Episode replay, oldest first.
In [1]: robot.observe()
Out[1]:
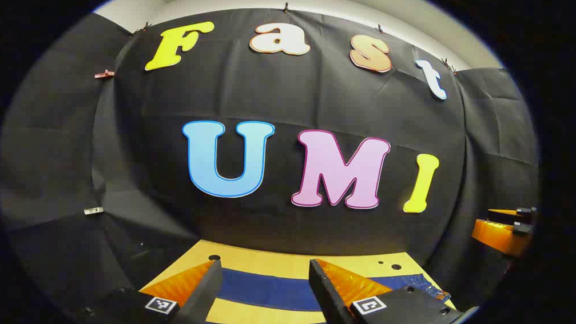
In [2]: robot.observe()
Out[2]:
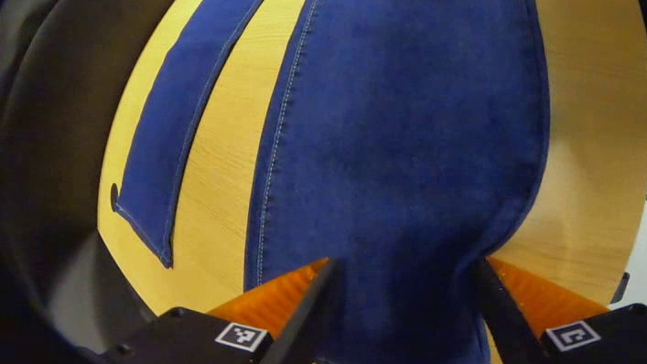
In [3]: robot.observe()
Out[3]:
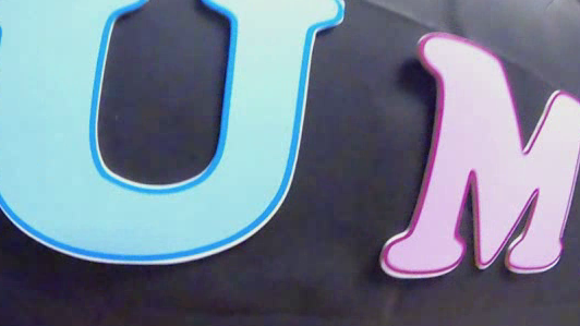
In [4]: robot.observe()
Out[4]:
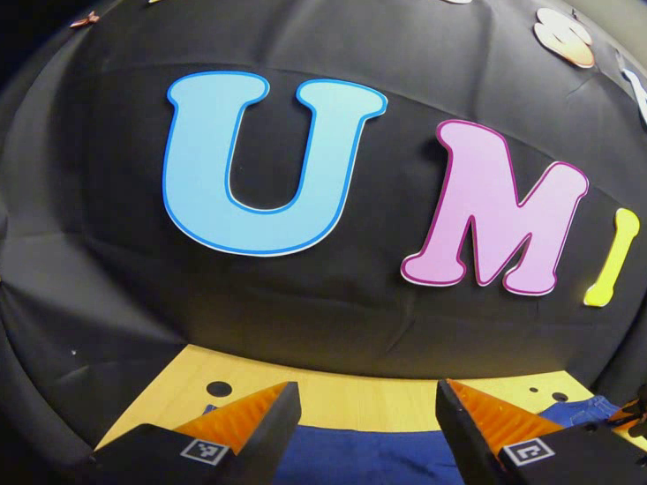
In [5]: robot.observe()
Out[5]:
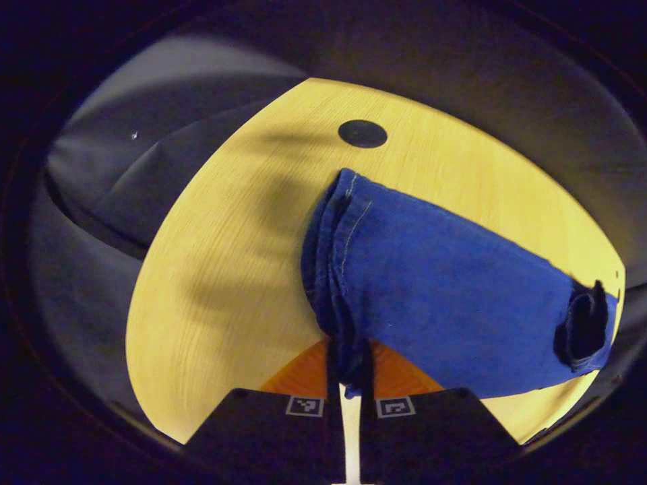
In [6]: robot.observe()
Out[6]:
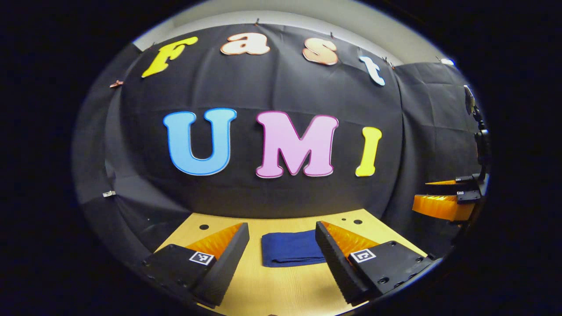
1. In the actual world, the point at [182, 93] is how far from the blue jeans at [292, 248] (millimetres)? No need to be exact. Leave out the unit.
866
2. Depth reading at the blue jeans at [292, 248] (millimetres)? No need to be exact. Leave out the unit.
459
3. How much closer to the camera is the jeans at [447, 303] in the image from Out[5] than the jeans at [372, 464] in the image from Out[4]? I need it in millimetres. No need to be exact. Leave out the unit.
193
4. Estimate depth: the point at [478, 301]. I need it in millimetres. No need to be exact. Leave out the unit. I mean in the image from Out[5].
132
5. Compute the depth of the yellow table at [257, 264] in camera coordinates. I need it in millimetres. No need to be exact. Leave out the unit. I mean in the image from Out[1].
606
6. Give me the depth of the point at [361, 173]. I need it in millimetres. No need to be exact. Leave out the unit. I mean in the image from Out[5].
168
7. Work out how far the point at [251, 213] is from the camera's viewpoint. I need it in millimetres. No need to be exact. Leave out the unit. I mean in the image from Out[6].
661
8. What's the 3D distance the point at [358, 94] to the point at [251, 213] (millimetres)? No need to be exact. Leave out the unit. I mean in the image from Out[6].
864
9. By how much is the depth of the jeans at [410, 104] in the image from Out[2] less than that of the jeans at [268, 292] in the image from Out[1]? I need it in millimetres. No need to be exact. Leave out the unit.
310
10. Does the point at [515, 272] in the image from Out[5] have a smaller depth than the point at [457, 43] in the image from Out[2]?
no
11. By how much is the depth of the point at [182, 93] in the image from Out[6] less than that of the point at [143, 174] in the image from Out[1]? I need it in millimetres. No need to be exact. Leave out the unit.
150
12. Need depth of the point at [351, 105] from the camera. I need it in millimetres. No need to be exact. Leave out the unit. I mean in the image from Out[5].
193
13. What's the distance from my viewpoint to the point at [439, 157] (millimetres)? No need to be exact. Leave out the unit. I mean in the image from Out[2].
119
